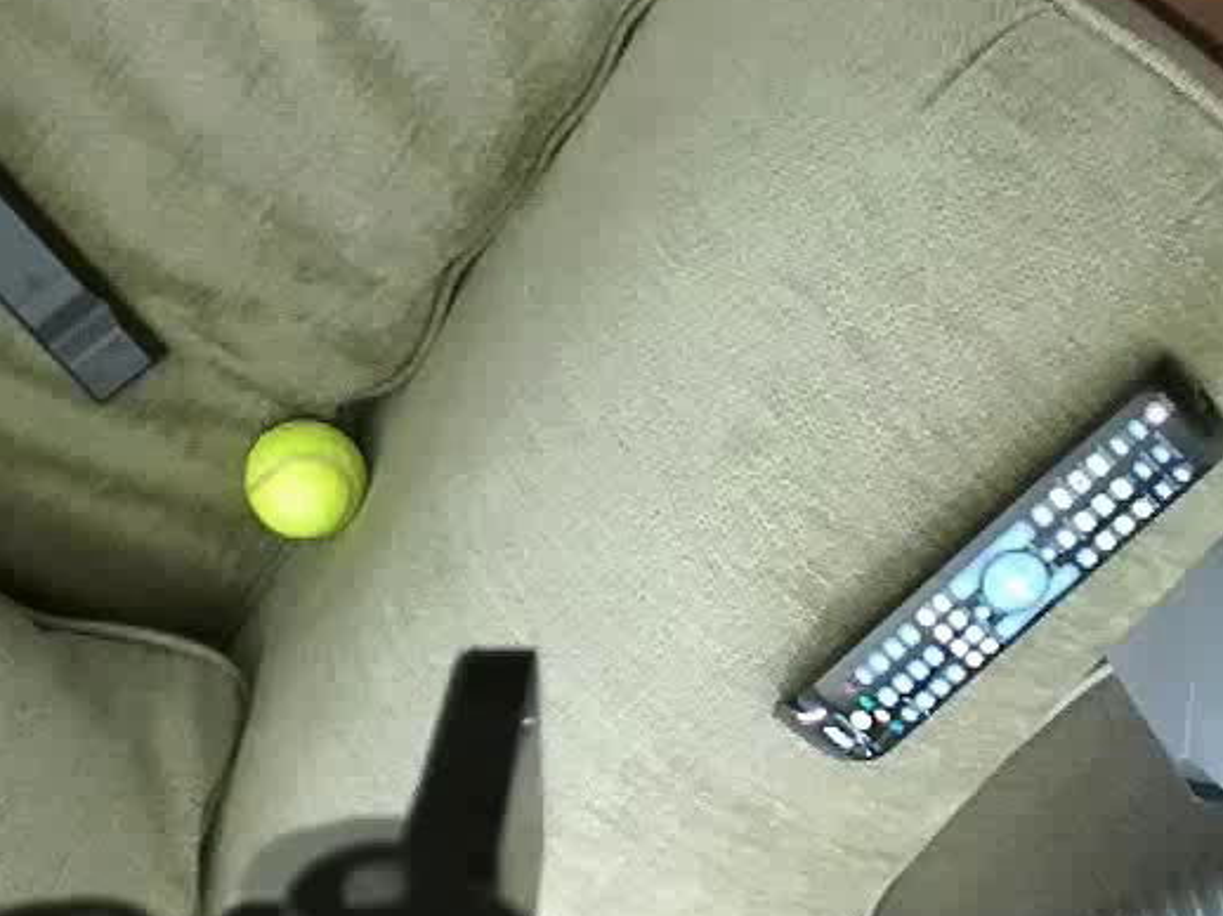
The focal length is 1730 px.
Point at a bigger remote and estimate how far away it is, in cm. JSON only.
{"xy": [1153, 447], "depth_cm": 67.0}
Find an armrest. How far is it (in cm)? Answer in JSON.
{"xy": [921, 199], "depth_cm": 68.9}
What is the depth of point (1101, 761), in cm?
168.3
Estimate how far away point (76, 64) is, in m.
0.832
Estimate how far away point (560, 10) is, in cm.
86.2
